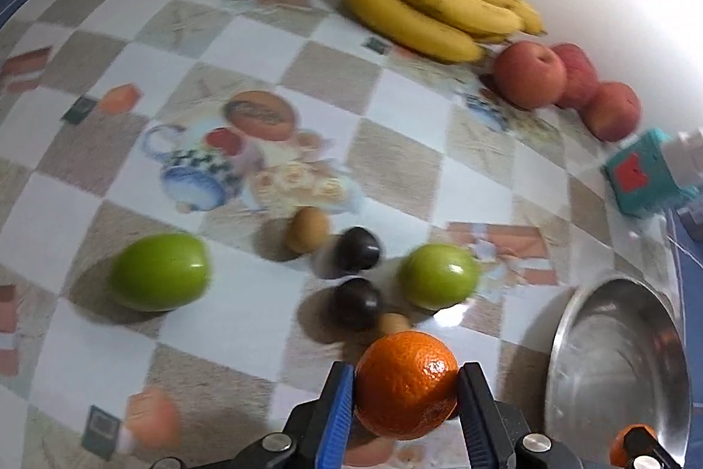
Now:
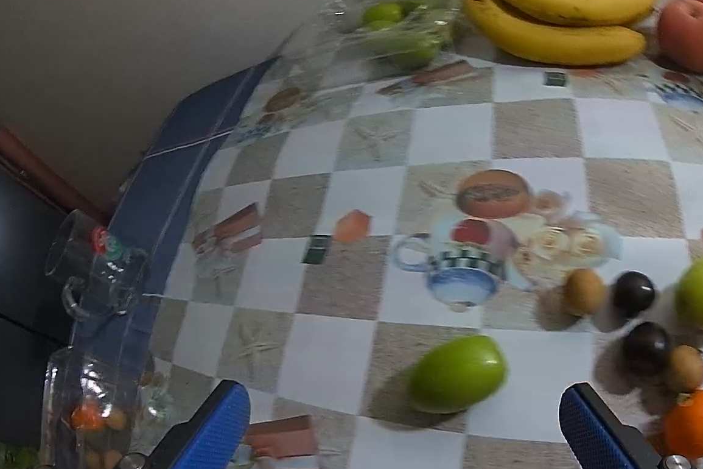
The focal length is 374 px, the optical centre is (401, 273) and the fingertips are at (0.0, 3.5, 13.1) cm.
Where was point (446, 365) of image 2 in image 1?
[151, 258]
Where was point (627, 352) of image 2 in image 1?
[337, 302]
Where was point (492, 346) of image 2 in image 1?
[200, 251]
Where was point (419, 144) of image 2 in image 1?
[220, 45]
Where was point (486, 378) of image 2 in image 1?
[186, 283]
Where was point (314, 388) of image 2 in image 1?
[26, 257]
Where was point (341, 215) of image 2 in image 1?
[116, 85]
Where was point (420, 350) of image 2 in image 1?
[133, 238]
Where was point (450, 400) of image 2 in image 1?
[147, 298]
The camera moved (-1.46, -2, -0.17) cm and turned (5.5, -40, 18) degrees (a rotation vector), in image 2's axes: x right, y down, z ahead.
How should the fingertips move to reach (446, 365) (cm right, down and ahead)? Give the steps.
In image 1: (151, 258)
Lens distortion: too large to triangulate
Depth ≈ 17.9 cm
Right of the camera = (x − centre x) × depth / focal length = (446 − 401) × 17.9 / 374 = 2.2 cm
Down from the camera = (y − centre y) × depth / focal length = (365 − 273) × 17.9 / 374 = 4.4 cm
Offset = (right, down, depth) − fingertips = (2.2, 4.4, 17.9) − (0.0, 3.5, 13.1) = (2.2, 0.9, 4.8) cm
Between the fingers? no
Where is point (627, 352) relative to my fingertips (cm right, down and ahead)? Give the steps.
In image 1: (337, 302)
Lens distortion: too large to triangulate
Depth ≈ 16.5 cm
Right of the camera ≈ 11.7 cm
Down from the camera ≈ 4.0 cm
Offset = (right, down, depth) − fingertips = (11.7, 4.0, 16.5) − (0.0, 3.5, 13.1) = (11.7, 0.5, 3.4) cm
Between the fingers? no
